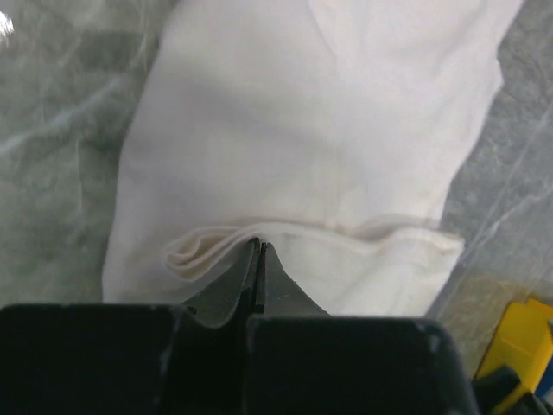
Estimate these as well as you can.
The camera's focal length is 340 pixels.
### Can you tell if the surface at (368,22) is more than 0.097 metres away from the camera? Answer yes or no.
Yes.

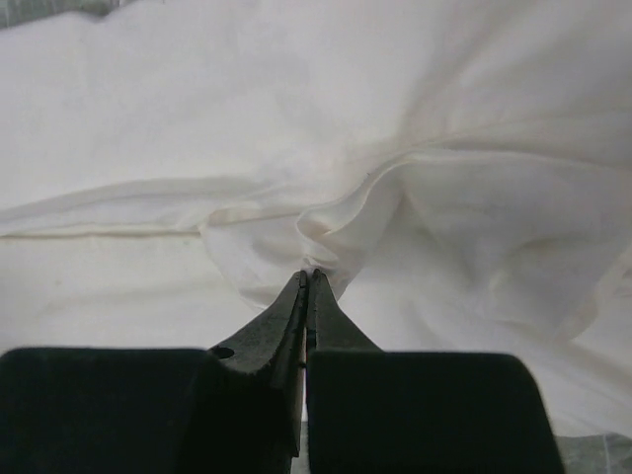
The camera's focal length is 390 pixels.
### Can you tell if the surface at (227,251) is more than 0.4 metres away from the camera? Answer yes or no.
No.

